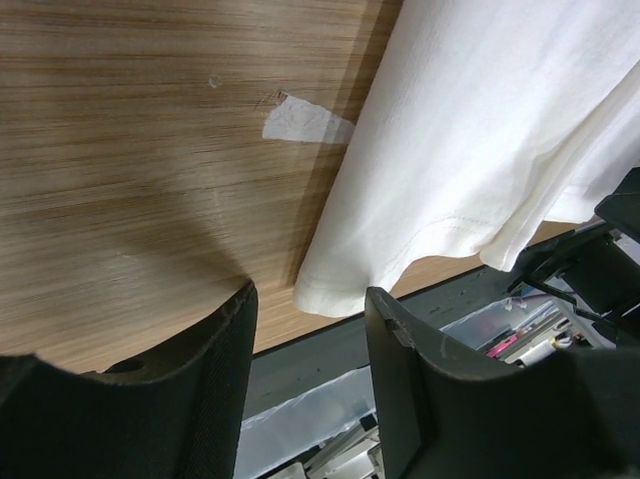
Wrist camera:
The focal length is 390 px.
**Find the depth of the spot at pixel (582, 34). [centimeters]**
12 centimeters

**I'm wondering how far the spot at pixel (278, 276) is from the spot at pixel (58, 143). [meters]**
0.09 meters

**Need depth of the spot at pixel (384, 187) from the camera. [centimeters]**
12 centimeters

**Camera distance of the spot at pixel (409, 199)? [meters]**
0.14 meters

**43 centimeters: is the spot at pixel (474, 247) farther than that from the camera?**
no

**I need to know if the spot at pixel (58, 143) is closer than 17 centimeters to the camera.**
yes

